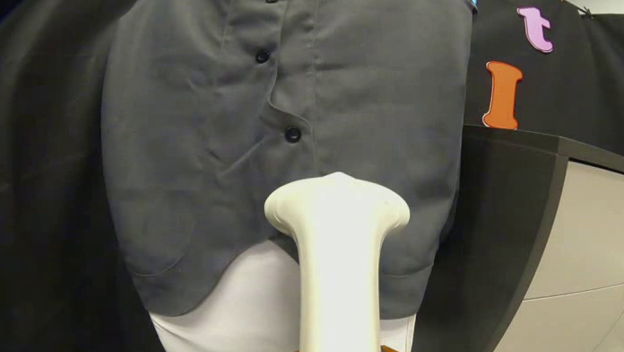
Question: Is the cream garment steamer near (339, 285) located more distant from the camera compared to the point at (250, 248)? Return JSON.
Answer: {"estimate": false}

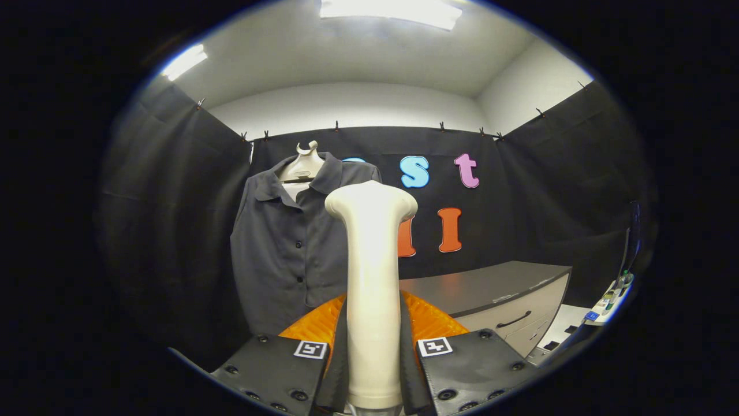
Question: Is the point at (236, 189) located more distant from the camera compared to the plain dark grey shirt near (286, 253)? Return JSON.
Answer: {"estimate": true}

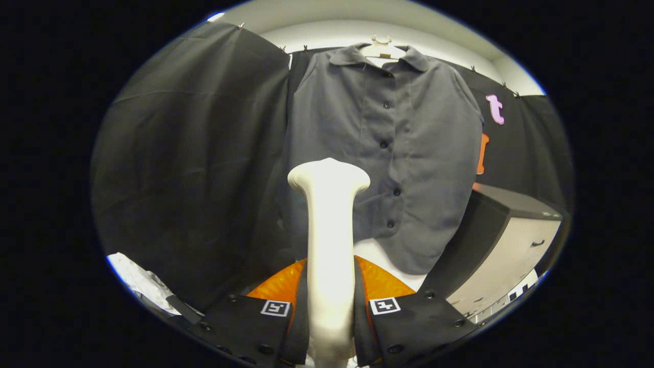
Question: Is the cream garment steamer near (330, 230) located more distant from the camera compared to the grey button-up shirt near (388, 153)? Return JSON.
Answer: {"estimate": false}

